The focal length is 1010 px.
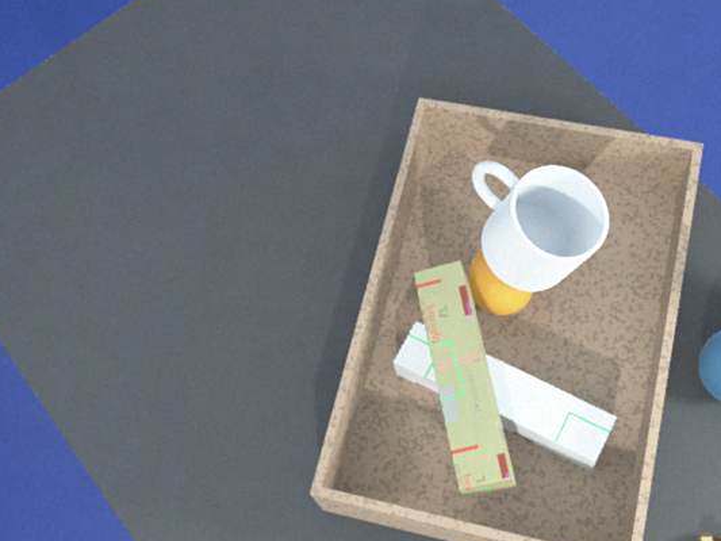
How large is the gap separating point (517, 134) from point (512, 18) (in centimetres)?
17.8

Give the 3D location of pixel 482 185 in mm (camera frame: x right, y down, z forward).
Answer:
(105, -73, 867)

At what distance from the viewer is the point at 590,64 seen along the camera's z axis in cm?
181.2

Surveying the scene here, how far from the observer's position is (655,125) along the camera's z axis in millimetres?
1749

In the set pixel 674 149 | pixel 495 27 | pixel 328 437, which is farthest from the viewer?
pixel 495 27

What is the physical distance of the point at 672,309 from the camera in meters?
0.840

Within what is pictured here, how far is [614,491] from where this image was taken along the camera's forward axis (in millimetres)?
857

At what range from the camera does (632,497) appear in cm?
82.9

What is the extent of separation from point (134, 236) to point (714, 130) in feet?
3.683

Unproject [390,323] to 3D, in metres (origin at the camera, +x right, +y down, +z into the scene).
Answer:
(0.028, 0.050, 0.940)

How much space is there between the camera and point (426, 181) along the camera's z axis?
39.12 inches

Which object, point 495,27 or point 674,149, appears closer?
point 674,149

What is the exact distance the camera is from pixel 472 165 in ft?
3.264

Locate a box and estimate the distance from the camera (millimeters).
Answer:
[464, 380], 831 millimeters

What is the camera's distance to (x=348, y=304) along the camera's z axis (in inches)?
37.61

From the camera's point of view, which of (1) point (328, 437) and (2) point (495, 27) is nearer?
(1) point (328, 437)

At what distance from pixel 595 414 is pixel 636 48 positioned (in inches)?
44.87

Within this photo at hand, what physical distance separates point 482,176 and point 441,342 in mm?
145

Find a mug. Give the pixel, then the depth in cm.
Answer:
[545, 218], 89.8 cm
